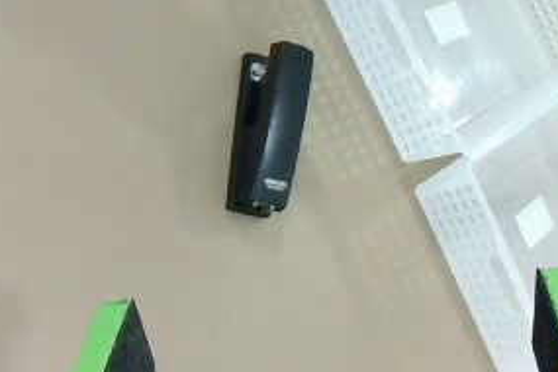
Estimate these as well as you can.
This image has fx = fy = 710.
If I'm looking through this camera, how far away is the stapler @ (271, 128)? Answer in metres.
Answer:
Looks like 0.461 m.
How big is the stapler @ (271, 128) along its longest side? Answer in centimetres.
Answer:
11.6 cm, roughly.
